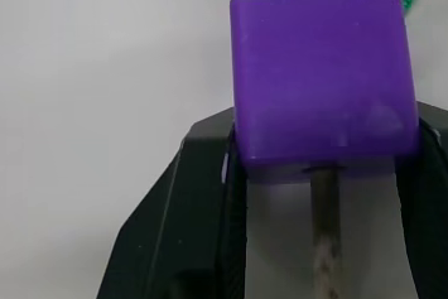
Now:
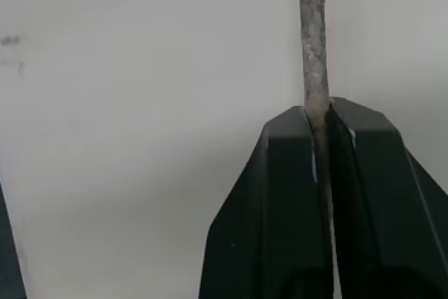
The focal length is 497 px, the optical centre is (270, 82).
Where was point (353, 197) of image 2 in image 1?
on the gripper
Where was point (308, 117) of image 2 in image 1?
on the gripper
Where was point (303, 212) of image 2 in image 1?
on the gripper
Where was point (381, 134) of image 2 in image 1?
on the gripper
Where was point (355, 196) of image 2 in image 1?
on the gripper
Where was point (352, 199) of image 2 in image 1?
on the gripper
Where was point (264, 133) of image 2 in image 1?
on the gripper
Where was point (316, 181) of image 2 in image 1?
on the gripper
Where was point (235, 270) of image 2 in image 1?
on the gripper
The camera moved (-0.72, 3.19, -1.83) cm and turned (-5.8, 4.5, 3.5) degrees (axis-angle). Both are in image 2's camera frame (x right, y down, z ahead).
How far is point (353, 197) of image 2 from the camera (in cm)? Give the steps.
Same point in image 1: it moves with the camera, so can't triangulate
Estimated depth ≈ 6.9 cm
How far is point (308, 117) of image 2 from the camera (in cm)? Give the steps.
Same point in image 1: it moves with the camera, so can't triangulate
Estimated depth ≈ 9.2 cm
